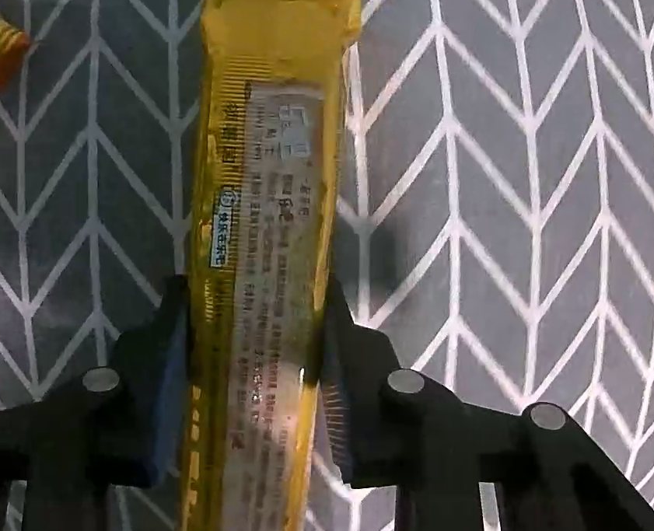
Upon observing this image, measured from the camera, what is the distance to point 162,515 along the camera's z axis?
14.5cm

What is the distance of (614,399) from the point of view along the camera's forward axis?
14.6 cm

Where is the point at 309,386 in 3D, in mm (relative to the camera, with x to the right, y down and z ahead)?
(-3, 28, 107)

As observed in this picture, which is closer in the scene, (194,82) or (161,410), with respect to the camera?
(161,410)

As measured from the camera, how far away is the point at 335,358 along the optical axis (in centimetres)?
9.3

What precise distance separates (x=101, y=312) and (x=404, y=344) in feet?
0.298

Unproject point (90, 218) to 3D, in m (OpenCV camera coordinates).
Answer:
(-0.070, -0.012, 0.131)

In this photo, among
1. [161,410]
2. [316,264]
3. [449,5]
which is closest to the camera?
[161,410]

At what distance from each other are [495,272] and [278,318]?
7.0cm

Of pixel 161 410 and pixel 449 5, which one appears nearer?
pixel 161 410

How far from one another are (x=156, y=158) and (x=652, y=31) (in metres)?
0.177

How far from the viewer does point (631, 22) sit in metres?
0.128

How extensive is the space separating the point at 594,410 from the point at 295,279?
4.80 inches

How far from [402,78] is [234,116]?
2.21 inches

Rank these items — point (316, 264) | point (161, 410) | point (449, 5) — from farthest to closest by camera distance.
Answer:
point (449, 5) > point (316, 264) > point (161, 410)

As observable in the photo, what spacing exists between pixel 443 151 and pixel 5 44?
0.135 metres

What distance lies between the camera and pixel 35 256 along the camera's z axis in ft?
0.432

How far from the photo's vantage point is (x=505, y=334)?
0.140 meters

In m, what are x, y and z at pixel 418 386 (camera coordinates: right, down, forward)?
(0.017, 0.022, 0.084)

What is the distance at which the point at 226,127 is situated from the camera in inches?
3.86

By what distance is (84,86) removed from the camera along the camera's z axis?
0.125 metres

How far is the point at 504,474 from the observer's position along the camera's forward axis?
75 millimetres

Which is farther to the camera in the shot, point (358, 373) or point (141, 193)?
point (141, 193)
